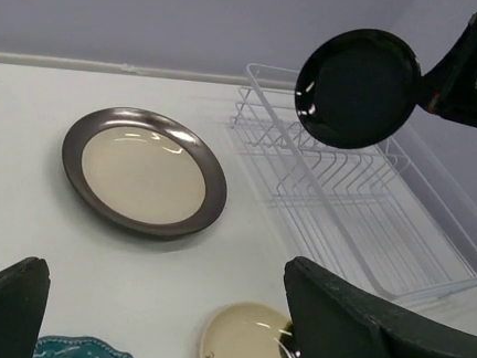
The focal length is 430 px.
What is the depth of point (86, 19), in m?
0.661
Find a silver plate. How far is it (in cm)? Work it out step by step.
Location: (117, 117)
Endpoints: (67, 133), (221, 210)
Apparent size = √((221 - 67)² + (210 - 133)²) = 172 px
Physical size ≈ 22.1 cm
Distance from the camera = focal length × physical size / apparent size = 430 × 22.1 / 172 = 55.2 cm
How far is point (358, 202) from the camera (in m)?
0.746
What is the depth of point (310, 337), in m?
0.120
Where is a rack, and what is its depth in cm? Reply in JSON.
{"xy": [368, 203], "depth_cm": 75.8}
